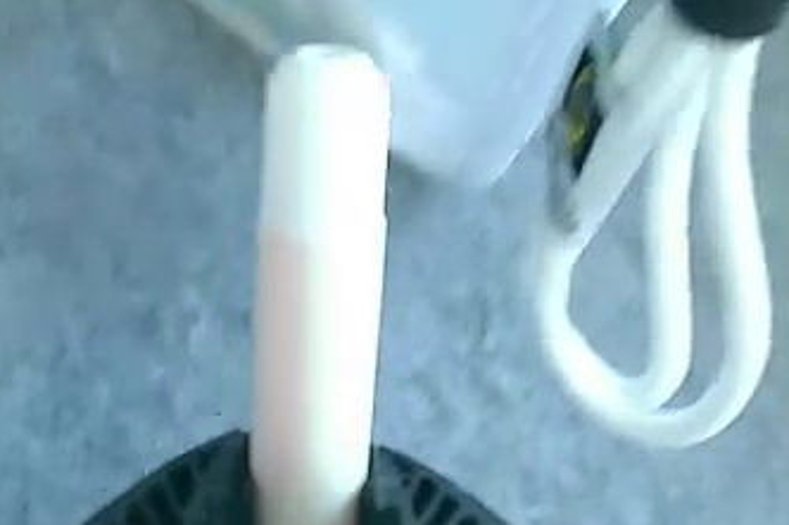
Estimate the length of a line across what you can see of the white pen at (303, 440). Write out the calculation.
Real span ≈ 1.3 cm
Edge pixels: (251, 436), (369, 445)
Span in pixels = √((369 - 251)² + (445 - 436)²) = 118 px
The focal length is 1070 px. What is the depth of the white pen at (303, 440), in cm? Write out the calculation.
Depth = focal length · real span / span in pixels = 1070 · 1.3 / 118 = 11.8 cm
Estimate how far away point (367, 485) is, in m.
0.121
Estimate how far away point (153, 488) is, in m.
0.115
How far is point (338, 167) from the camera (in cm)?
10.7
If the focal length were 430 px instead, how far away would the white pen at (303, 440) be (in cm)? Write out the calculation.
Depth = focal length · real span / span in pixels = 430 · 1.3 / 118 = 4.7 cm
